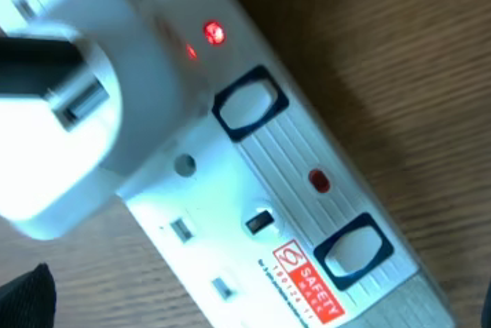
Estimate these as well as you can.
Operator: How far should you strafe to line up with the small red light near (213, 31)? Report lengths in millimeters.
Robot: Left: 17 millimeters
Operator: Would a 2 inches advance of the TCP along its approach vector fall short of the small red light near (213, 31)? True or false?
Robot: True
